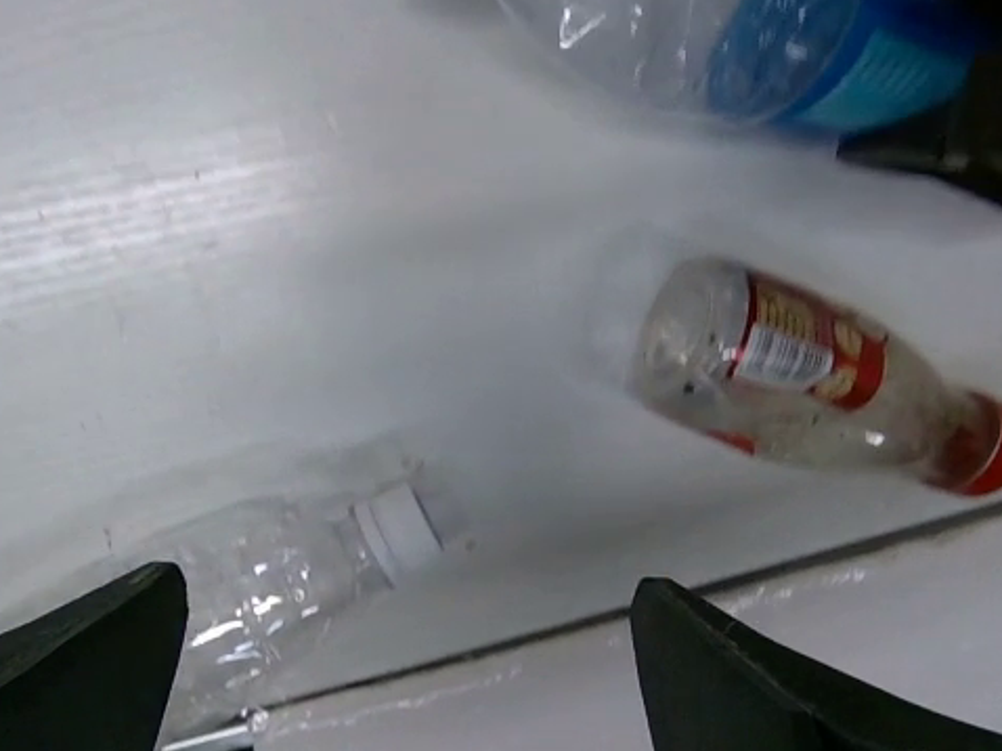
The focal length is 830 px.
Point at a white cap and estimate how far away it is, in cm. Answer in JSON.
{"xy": [403, 540], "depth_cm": 27.9}
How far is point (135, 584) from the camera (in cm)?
13.0
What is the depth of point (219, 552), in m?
0.32
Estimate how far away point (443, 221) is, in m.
0.29
